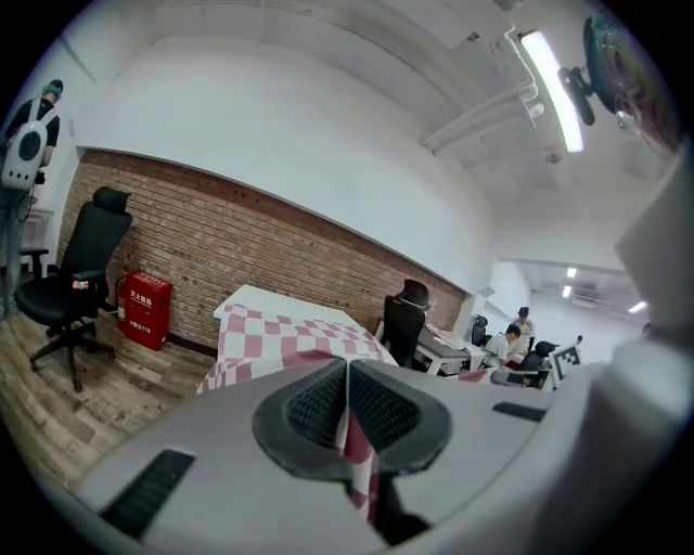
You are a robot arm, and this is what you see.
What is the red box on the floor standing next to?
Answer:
The brick wall
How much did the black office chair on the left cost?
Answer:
I can't tell the chair's price from a photo.
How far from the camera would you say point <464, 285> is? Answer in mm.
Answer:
2136
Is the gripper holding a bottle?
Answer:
No, there is no bottle in the gripper.
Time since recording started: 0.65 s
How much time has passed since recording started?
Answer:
0.65 s
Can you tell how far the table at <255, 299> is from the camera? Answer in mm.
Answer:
819
